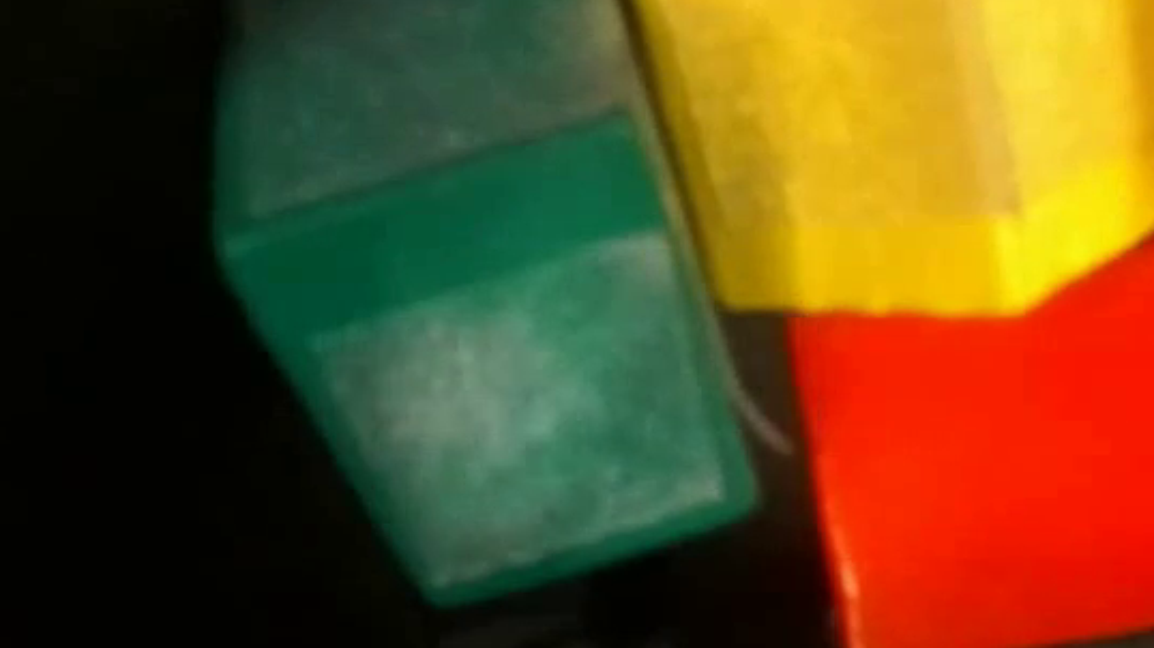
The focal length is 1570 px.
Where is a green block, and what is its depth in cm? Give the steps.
Position in the image: (447, 219)
Edges: (239, 293), (666, 164)
Apparent size = √((666 − 239)² + (293 − 164)²) = 446 px
Real size ≈ 2.7 cm
Depth = focal length × real size ÷ apparent size = 1570 × 2.7 ÷ 446 = 9.5 cm
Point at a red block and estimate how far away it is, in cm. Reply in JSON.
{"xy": [1037, 445], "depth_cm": 11.8}
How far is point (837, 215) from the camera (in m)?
0.10
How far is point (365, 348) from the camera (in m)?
0.10
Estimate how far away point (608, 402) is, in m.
0.10
